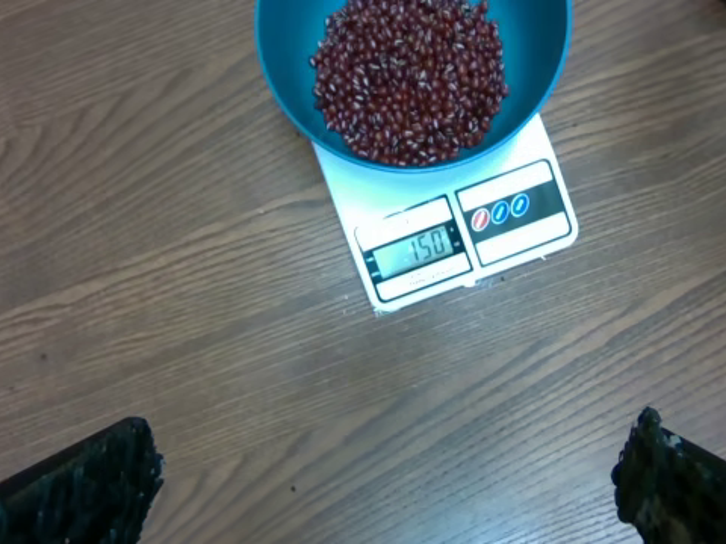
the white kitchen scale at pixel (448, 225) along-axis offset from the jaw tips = 24.6 cm
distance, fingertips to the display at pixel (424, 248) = 25.0 cm
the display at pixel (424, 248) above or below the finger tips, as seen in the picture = Above
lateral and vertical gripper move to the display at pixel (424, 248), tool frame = 1.8 cm right, 6.2 cm down
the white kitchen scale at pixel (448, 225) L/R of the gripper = Right
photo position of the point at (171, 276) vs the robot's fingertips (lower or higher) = Higher
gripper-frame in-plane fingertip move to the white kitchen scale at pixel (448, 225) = 3.5 cm right, 4.7 cm down
